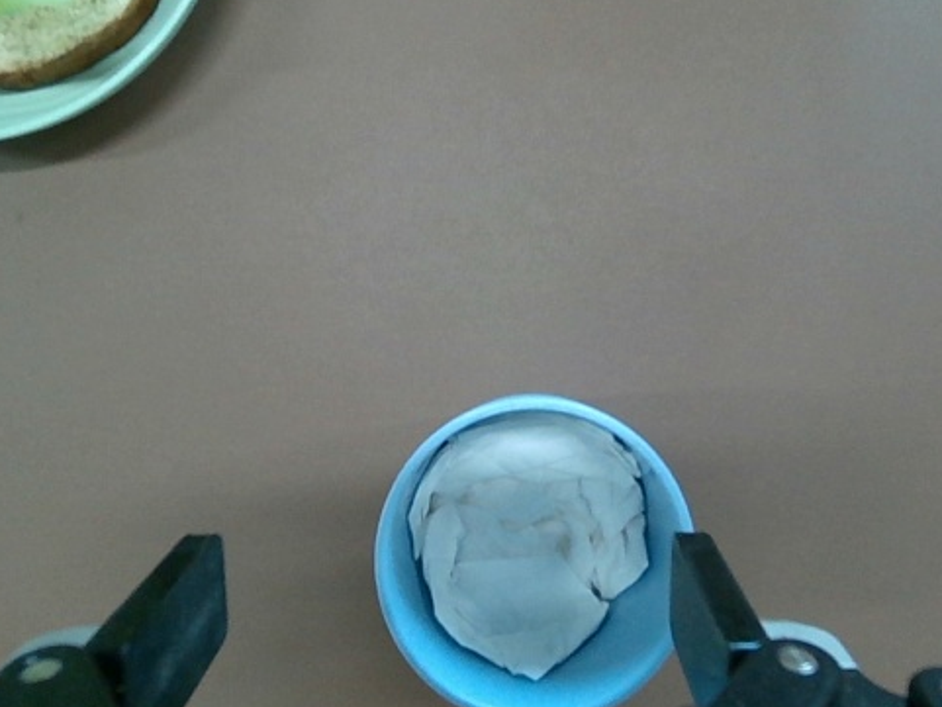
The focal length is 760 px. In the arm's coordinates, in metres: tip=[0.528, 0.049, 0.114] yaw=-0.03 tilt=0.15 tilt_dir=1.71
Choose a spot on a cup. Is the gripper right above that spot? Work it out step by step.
Cup: pixel (623, 655)
Where the gripper would land: (466, 494)
Offset right in the image ≈ 0.041 m
Offset up in the image ≈ -0.040 m
Image right, in the arm's axes = (cos(yaw), sin(yaw)) = (cos(-0.03), sin(-0.03)) = (1.000, -0.030)
Image up, in the arm's axes = (-sin(yaw), cos(yaw)) = (0.030, 1.000)
Move = offset right · image right + offset up · image up = 0.041 · (1.000, -0.030) + (-0.040) · (0.030, 1.000) = (0.040, -0.041) m
Goal = tip + move = (0.528, 0.049) + (0.040, -0.041) = (0.568, 0.008) m
Distance to move = √(0.040² + (-0.041)²) = 0.057 m
Lined up (within 0.02 m)? 0.057 ≥ 0.02, so no
